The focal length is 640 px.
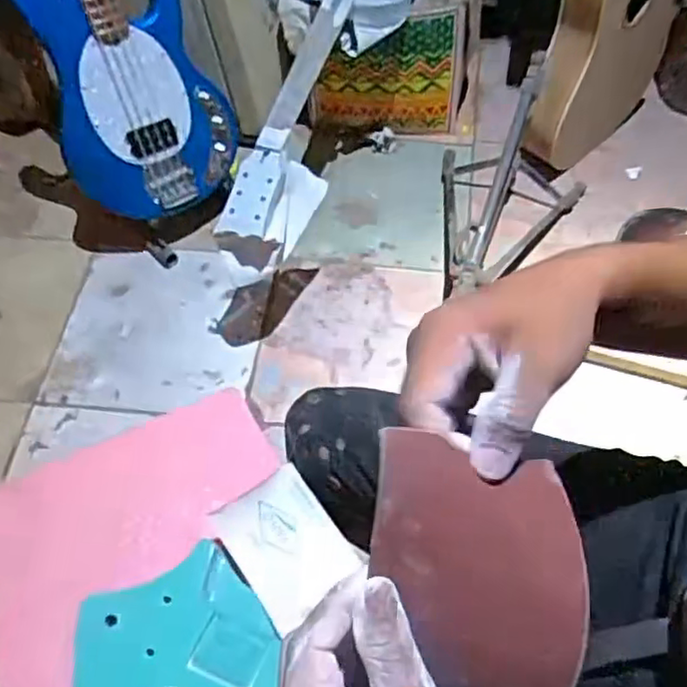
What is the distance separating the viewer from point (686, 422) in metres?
1.190

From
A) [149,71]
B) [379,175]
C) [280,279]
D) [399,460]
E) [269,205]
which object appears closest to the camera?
[399,460]

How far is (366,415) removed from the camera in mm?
629

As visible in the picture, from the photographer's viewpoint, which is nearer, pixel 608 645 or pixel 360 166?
pixel 608 645

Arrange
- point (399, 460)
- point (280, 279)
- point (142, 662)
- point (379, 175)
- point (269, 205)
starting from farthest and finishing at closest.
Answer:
1. point (379, 175)
2. point (280, 279)
3. point (269, 205)
4. point (142, 662)
5. point (399, 460)

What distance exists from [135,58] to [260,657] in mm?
1063

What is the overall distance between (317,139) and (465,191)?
376mm

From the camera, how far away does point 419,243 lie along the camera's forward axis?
4.732 ft

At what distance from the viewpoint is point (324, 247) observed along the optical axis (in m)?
1.452

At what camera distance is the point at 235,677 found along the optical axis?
55.8cm

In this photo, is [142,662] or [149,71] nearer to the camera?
[142,662]

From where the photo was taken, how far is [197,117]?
1347 mm

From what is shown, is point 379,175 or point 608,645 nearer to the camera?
point 608,645

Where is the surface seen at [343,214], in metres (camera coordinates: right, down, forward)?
(0.007, -0.285, 1.514)

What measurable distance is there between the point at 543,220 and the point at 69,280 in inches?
39.67

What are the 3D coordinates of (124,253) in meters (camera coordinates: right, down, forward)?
(-0.457, -0.182, 1.450)

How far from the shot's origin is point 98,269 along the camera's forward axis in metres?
1.420

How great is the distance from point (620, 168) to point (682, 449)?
0.704 meters

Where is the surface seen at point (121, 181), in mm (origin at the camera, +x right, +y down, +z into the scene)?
(-419, -302, 1328)

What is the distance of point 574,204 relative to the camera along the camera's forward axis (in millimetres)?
1459

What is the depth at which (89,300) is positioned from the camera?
1.374 metres

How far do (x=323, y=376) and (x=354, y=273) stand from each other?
0.253 m

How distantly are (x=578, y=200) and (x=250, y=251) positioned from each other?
78.7 centimetres
